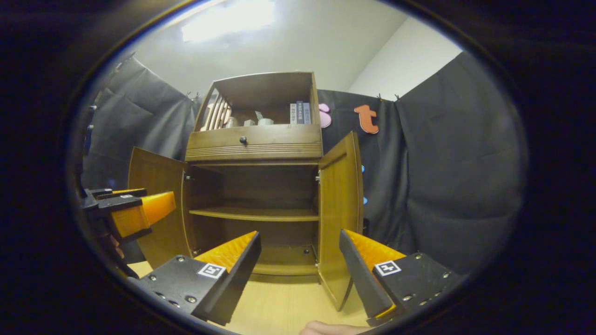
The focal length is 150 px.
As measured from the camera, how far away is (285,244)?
2.804 feet

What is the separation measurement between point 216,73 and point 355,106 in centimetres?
198.3

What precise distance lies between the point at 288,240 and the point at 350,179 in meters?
0.783

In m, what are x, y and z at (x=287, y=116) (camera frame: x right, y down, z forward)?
(-0.078, -0.436, 0.985)

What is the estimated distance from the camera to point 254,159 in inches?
21.26

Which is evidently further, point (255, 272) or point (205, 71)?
point (205, 71)

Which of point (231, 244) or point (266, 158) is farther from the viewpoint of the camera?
point (266, 158)

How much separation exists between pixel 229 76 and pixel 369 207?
2498 mm

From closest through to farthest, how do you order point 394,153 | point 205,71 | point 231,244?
1. point 231,244
2. point 394,153
3. point 205,71

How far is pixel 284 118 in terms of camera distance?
98.0cm

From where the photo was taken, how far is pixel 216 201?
761 mm

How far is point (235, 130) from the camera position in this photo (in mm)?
551

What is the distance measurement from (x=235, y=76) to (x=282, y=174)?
744mm

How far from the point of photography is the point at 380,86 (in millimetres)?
1307

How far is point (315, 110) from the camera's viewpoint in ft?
2.013

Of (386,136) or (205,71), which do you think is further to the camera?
(205,71)

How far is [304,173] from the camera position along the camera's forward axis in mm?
891

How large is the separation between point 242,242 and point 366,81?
2.332 meters

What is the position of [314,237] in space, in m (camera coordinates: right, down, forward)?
(0.084, 0.387, 0.695)

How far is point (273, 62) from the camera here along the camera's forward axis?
4.996 ft

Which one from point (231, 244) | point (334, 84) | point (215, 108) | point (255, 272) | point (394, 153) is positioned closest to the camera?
point (231, 244)

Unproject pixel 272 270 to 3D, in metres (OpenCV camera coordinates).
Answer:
(-0.125, 0.534, 0.551)

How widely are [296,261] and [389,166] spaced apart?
936 mm
